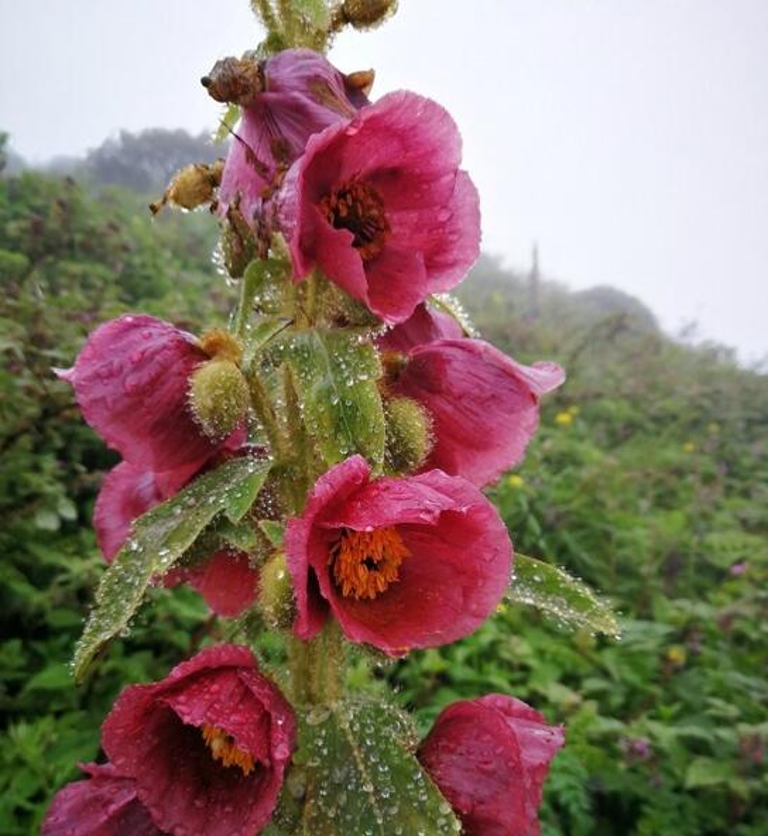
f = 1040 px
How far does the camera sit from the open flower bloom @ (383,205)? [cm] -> About 31.5 cm
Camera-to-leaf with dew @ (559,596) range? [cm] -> About 33.3 cm
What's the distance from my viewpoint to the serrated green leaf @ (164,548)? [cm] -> About 29.2 cm
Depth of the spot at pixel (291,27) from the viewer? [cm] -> About 33.3 cm
